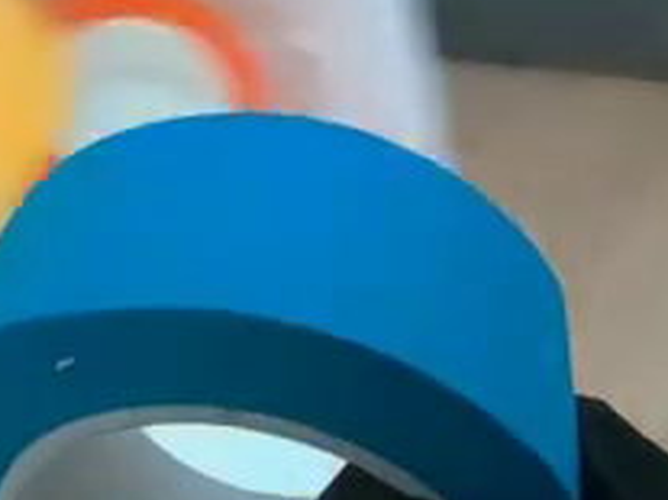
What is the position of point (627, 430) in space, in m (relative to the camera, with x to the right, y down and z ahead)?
(0.027, 0.017, 0.095)

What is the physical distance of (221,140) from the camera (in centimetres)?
9.4

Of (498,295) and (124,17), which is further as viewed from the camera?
(124,17)

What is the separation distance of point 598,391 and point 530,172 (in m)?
0.07

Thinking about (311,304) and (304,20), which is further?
(304,20)

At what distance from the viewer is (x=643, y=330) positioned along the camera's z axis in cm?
29.4

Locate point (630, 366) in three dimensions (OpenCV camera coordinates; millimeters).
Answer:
(84, 33, 290)

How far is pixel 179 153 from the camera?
9.3 centimetres

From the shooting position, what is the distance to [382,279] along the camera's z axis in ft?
0.27

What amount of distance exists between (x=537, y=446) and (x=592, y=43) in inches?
9.48

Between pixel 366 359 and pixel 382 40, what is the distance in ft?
0.47

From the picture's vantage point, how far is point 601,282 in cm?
29.6

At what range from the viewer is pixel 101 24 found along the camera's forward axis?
0.25 m

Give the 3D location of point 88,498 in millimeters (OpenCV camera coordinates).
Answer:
(-26, 27, 113)

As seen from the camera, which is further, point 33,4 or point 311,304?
point 33,4

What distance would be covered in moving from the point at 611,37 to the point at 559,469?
0.24 metres

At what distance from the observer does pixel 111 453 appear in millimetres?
118

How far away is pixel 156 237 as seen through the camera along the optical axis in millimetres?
84

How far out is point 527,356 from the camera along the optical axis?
87 mm

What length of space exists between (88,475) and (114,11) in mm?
161
